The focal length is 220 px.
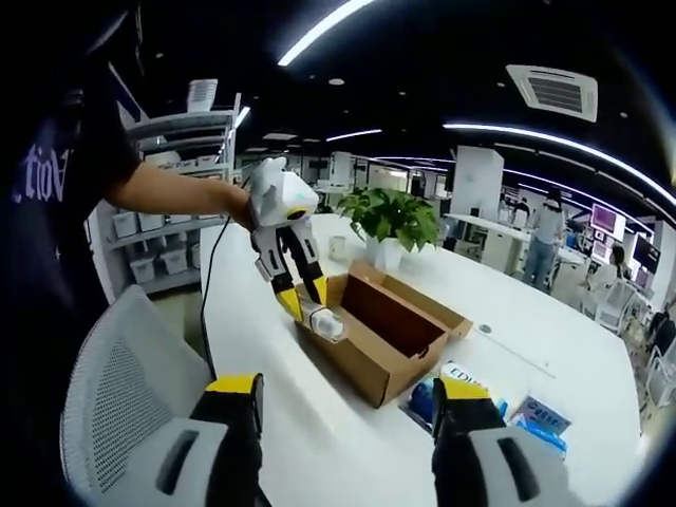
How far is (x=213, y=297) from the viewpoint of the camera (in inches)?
21.66

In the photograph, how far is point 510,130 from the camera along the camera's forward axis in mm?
2490

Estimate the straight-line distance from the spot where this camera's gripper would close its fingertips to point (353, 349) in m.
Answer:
0.199

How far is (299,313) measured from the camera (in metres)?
0.276

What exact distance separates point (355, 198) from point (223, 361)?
670 mm

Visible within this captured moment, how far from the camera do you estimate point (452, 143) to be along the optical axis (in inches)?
180.79

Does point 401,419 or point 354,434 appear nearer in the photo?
point 354,434

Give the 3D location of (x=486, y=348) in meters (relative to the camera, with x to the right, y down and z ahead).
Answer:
(0.329, 0.177, 0.435)

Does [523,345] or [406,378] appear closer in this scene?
[406,378]

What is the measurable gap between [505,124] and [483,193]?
7.017ft

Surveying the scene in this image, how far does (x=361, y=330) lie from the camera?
1.598 feet

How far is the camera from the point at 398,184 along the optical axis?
586.4 centimetres

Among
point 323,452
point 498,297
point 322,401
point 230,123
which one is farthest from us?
point 230,123

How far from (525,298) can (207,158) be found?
12.903 ft

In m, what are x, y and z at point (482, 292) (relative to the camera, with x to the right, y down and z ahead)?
(0.494, 0.067, 0.714)

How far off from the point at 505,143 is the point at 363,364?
19.124ft

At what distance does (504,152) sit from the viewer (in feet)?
13.281

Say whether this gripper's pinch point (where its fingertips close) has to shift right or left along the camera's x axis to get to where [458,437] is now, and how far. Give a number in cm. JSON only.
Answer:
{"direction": "right", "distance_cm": 2.7}

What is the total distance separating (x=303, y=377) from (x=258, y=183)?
310 mm

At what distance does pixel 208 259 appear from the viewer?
31.59 inches

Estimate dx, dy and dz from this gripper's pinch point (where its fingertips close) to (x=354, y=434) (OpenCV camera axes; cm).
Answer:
(-0.2, 17.2, 12.8)

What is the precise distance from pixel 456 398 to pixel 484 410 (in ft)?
0.048

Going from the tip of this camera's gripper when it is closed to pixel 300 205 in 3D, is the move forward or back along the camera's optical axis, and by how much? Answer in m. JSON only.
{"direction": "forward", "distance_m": 0.110}

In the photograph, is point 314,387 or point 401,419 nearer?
point 401,419

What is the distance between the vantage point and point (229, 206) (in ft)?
0.868

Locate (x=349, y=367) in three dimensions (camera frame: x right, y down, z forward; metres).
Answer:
(0.002, 0.151, 0.338)

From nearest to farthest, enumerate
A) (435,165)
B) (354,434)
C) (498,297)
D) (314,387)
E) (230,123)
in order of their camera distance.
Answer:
(354,434) → (314,387) → (498,297) → (230,123) → (435,165)
